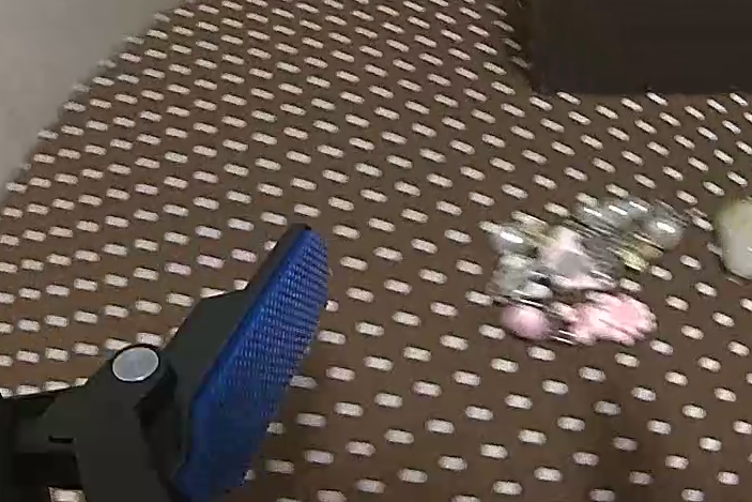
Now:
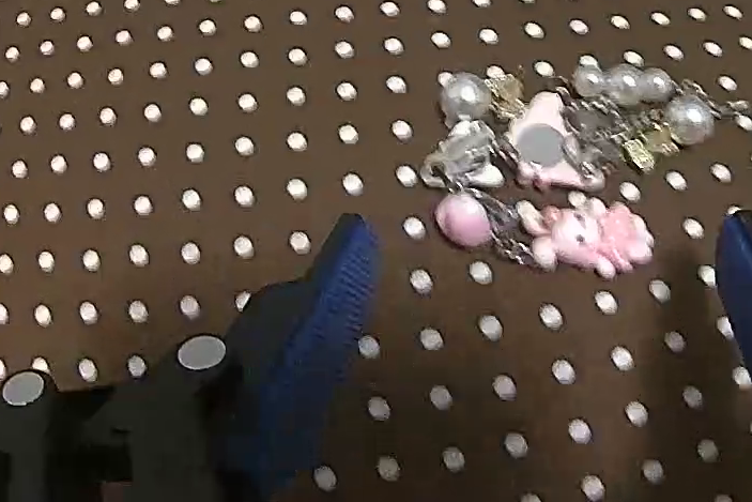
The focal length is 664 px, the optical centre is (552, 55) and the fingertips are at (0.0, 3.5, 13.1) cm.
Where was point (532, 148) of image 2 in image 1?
[560, 267]
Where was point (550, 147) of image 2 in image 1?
[572, 264]
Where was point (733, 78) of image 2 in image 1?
[689, 192]
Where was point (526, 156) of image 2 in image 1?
[557, 273]
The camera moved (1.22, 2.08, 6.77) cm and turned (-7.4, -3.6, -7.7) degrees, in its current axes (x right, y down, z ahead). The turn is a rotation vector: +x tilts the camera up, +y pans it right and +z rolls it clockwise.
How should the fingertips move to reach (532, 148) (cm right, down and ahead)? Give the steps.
Match in image 1: (560, 267)
Lens distortion: small
Without the rotation = (560, 267) rotated by (7.4, 3.6, 7.7) degrees = (579, 178)
Shift in x = 579 - 532 = 47 px
Pixels from centre = 579 - 552 = 27 px
Depth = (focal length * move right - pixels from centre * move ahead) / shift = (664 * 1.22 - 27 * 6.77) / 47 = (810.08 - 182.79) / 47 = 627.29 / 47 = 13.3 cm
Right of the camera = (x - centre x) * depth / focal length = (532 - 552) * 13.3 / 664 = -0.4 cm
Down from the camera = (y - centre y) * depth / focal length = (148 - 55) * 13.3 / 664 = 1.9 cm
From the fingertips = (right, down, depth) - fingertips = (-0.4, 1.9, 13.3) - (0.0, 3.5, 13.1) = (-0.4, -1.6, 0.2) cm
Between the fingers? maybe
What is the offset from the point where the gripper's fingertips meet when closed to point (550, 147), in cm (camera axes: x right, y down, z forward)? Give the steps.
Match in image 1: (572, 264)
Lens distortion: small
Without the rotation = (572, 264) rotated by (7.4, 3.6, 7.7) degrees = (591, 177)
Shift in x = 591 - 550 = 41 px
Pixels from centre = 591 - 552 = 39 px
Depth = (focal length * move right - pixels from centre * move ahead) / shift = (664 * 1.22 - 39 * 6.77) / 41 = (810.08 - 264.03) / 41 = 546.05 / 41 = 13.3 cm
Right of the camera = (x - centre x) * depth / focal length = (550 - 552) * 13.3 / 664 = 0.0 cm
Down from the camera = (y - centre y) * depth / focal length = (147 - 55) * 13.3 / 664 = 1.8 cm
From the fingertips = (right, down, depth) - fingertips = (0.0, 1.8, 13.3) - (0.0, 3.5, 13.1) = (0.0, -1.7, 0.2) cm
Between the fingers? maybe
